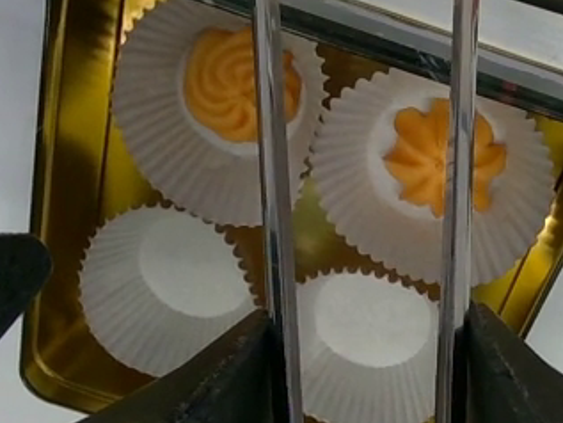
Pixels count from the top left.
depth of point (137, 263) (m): 0.293
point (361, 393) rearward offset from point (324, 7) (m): 0.059
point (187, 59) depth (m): 0.254
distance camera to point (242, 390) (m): 0.115
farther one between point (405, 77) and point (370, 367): point (370, 367)
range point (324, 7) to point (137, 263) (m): 0.131
